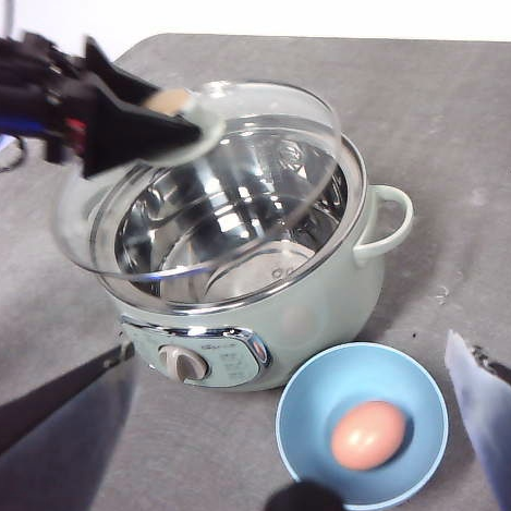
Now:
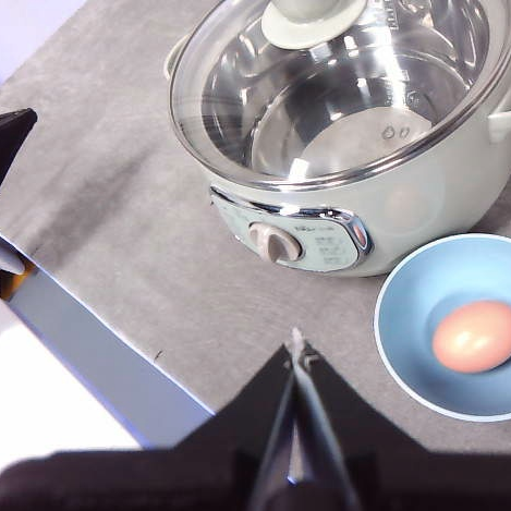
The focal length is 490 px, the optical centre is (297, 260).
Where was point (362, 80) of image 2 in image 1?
[255, 220]
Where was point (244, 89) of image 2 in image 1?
[152, 231]
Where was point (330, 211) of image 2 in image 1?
[232, 330]
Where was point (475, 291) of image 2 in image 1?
[363, 394]
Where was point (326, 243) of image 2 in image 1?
[230, 359]
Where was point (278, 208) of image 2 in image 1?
[185, 330]
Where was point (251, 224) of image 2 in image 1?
[160, 347]
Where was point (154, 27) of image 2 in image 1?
[65, 177]
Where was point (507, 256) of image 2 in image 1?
[383, 360]
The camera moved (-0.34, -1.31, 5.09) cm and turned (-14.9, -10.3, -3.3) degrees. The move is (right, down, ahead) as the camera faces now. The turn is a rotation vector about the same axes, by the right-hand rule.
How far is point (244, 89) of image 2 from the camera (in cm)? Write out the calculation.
Match in image 1: (152, 231)
Lens distortion: small
Without the rotation = (152, 231) rotated by (14.9, 10.3, 3.3) degrees = (245, 95)
Disparity in y = 95 - 89 = 6 px, too small to triangulate
Estimated depth ≈ 40.4 cm
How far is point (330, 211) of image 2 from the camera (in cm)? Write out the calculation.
Match in image 1: (232, 330)
Lens distortion: small
Without the rotation = (232, 330) rotated by (14.9, 10.3, 3.3) degrees = (321, 200)
Disparity in y = 200 - 211 = -11 px
Pixels from centre = 200 - 260 = -60 px
Depth = (focal length × move down - pixels from centre × move ahead) / disparity = (490 × (-1.31) - (-60) × 5.09) / (-11) = (-641.9 - (-305.4)) / (-11) = -336.5 / (-11) = 30.6 cm
